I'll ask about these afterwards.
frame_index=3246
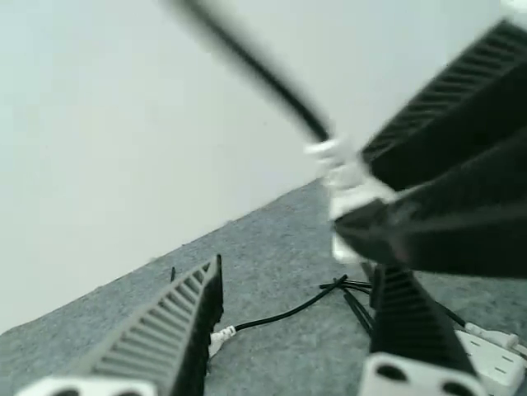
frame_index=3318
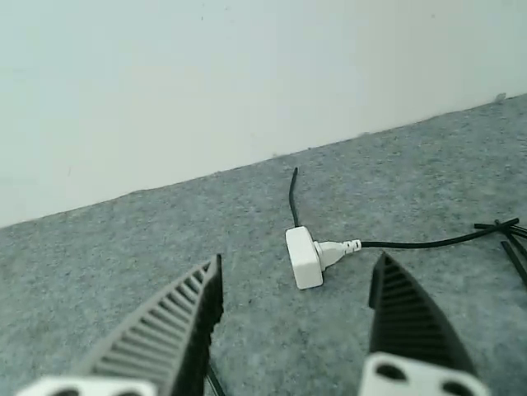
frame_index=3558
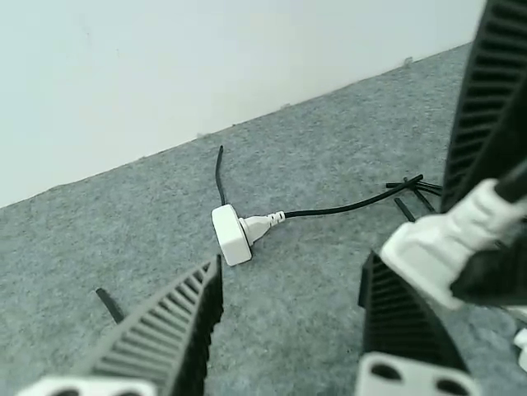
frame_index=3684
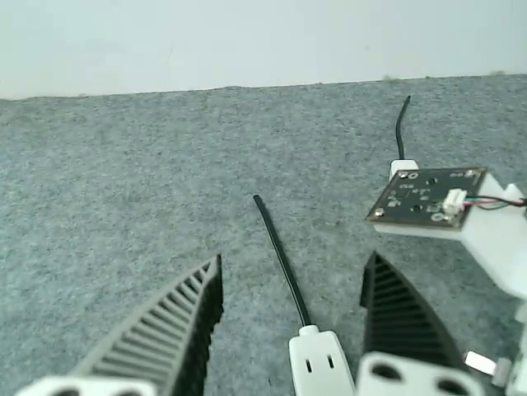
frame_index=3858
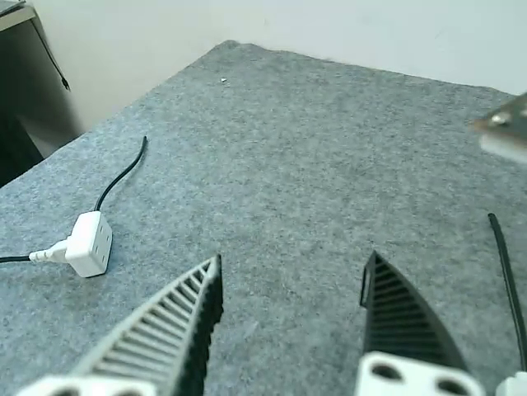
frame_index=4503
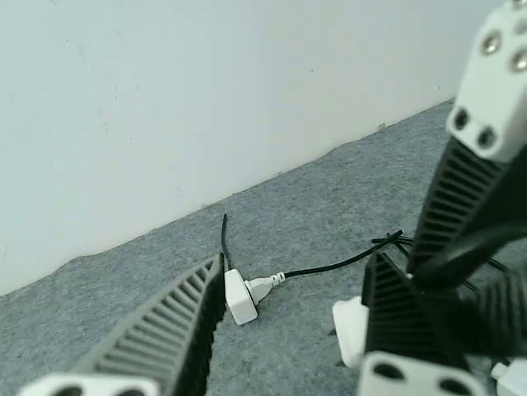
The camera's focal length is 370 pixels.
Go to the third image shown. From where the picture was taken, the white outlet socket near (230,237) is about 29.0 centimetres away.
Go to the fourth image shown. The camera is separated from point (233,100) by 43.0 centimetres.
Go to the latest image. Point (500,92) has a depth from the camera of 9.2 centimetres.
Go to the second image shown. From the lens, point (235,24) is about 39.4 centimetres away.
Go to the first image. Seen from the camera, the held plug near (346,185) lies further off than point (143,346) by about 2.3 centimetres.
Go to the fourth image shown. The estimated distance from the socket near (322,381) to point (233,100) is 32.2 centimetres.
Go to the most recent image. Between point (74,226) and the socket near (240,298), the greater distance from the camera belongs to point (74,226).
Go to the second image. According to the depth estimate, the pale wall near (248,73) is 42.1 centimetres from the camera.
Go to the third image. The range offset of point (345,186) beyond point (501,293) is 27.0 centimetres.
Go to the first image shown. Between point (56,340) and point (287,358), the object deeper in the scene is point (56,340).
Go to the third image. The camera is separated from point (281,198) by 35.6 centimetres.
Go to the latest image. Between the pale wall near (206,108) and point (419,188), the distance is 28.1 centimetres.
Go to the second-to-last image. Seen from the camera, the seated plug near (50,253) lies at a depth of 28.1 centimetres.
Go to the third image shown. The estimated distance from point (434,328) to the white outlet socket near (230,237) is 21.2 centimetres.
